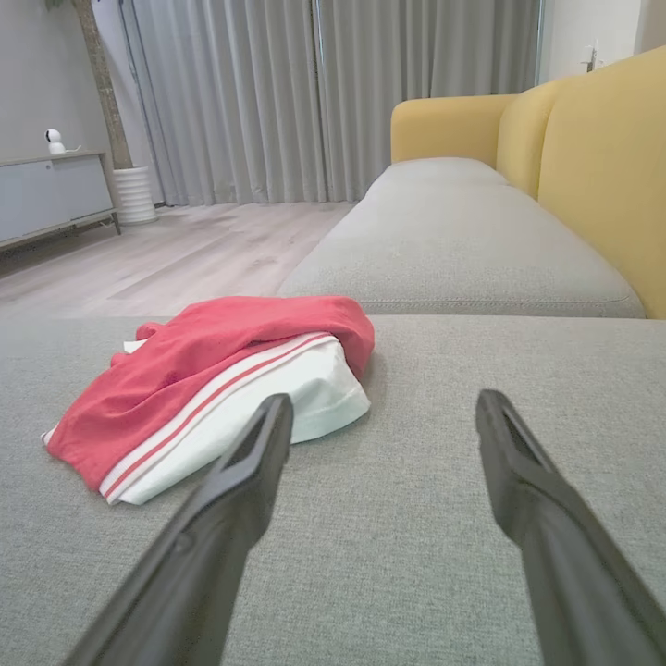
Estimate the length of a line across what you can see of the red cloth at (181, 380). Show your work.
Physical size ≈ 21.7 cm
Edge pixels: (50, 437), (359, 305)
Size in pixels = √((359 - 50)² + (437 - 305)²) = 336 px
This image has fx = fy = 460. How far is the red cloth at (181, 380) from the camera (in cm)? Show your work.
Depth = focal length · physical size / size in pixels = 460 · 21.7 / 336 = 29.7 cm
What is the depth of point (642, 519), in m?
0.22
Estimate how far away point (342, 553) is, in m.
0.21
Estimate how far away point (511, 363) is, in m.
0.36
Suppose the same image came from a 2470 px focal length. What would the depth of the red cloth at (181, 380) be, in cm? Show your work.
Depth = focal length · physical size / size in pixels = 2470 · 21.7 / 336 = 159.5 cm
